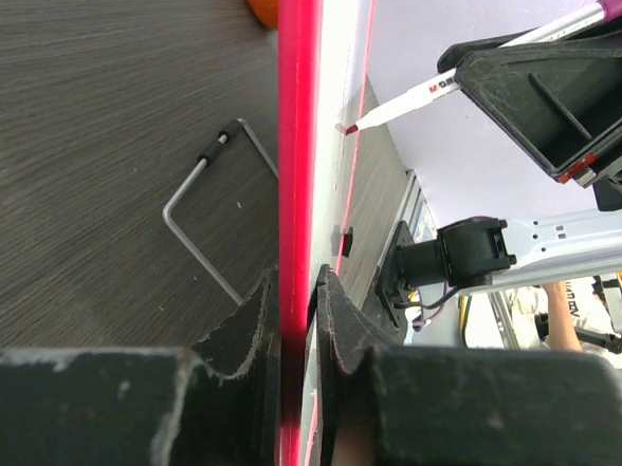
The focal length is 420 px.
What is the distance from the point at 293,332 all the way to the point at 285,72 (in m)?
0.06

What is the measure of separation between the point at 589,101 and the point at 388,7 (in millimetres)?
601

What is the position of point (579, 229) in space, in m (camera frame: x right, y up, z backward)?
(0.323, 0.004, -0.500)

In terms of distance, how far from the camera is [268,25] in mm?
432

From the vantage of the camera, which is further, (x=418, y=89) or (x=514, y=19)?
(x=514, y=19)

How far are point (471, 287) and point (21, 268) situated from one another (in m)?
0.52

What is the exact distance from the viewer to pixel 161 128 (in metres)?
0.28

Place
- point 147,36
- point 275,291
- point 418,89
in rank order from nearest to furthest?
point 275,291
point 418,89
point 147,36

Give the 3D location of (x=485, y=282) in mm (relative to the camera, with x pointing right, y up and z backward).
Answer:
(219, -63, -526)

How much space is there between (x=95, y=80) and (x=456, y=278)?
18.16 inches

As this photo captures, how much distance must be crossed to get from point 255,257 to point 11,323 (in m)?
0.18

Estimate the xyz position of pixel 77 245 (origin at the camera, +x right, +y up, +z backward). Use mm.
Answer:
(-118, -6, -206)

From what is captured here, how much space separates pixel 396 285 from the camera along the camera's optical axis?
562 millimetres

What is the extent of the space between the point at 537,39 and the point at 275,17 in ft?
0.97

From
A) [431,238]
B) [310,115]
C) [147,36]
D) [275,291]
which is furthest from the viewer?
[431,238]

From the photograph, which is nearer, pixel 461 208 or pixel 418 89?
pixel 418 89

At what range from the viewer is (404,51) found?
28.99 inches

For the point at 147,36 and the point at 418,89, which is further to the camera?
the point at 147,36

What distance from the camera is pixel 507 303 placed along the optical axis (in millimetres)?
1372

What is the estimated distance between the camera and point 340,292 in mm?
120

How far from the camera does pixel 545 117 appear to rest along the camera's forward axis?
208mm

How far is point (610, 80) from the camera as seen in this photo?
0.20 m

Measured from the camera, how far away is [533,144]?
0.710ft
